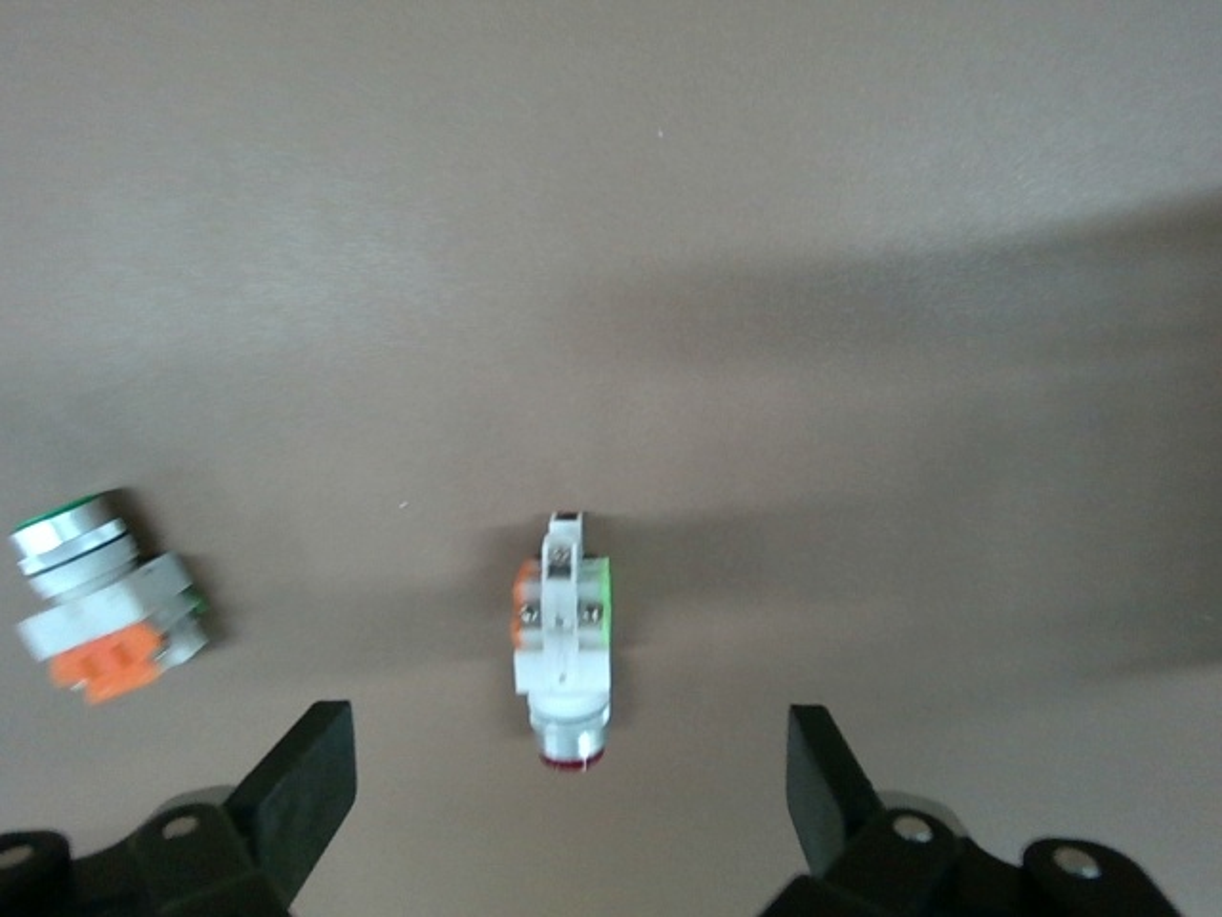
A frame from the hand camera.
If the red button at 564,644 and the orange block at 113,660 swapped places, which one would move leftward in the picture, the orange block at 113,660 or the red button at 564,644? the red button
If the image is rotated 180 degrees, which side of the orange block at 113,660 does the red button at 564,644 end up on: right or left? left
